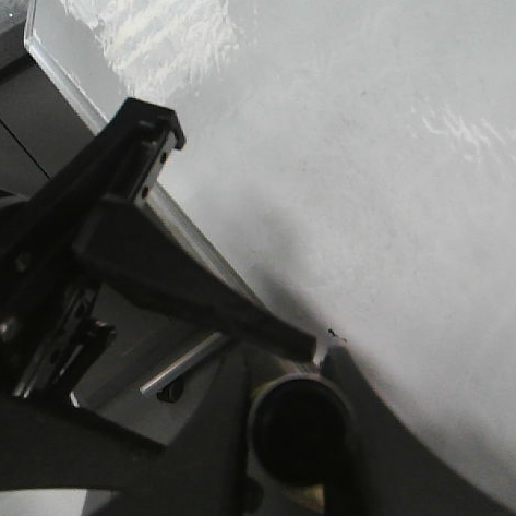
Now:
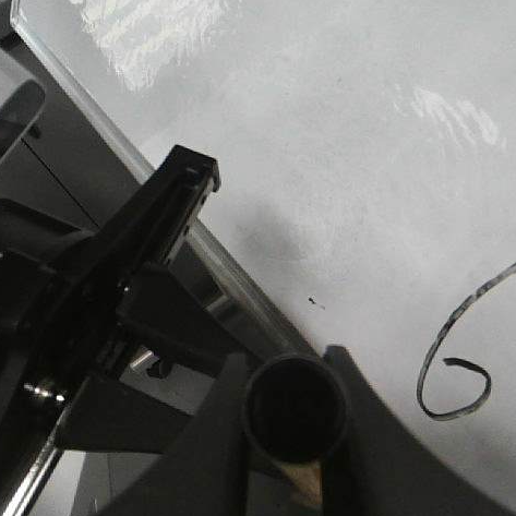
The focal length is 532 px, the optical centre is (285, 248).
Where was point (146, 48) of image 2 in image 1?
[158, 66]
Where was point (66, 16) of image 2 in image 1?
[80, 40]
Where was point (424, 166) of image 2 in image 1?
[462, 185]
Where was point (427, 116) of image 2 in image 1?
[464, 130]
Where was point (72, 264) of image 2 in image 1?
moved
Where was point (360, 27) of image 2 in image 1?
[387, 36]
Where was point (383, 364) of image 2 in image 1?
[414, 407]
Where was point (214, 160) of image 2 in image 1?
moved
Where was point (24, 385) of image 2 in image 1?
moved
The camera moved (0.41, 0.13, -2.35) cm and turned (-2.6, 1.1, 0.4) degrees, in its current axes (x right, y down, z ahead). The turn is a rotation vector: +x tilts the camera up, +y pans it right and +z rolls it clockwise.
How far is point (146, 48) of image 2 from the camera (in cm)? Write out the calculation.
Same point in image 1: (158, 66)
Lens distortion: small
Corrected for the turn = (158, 66) rotated by (2.6, -1.1, -0.4) degrees = (144, 39)
Parallax in y = 39 - 48 = -9 px, too small to triangulate
Depth by eye ≈ 43.1 cm
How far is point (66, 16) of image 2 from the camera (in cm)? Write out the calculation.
Same point in image 1: (80, 40)
Lens distortion: small
Corrected for the turn = (80, 40) rotated by (2.6, -1.1, -0.4) degrees = (63, 11)
Parallax in y = 11 - 16 = -5 px, too small to triangulate
Depth by eye ≈ 55.7 cm
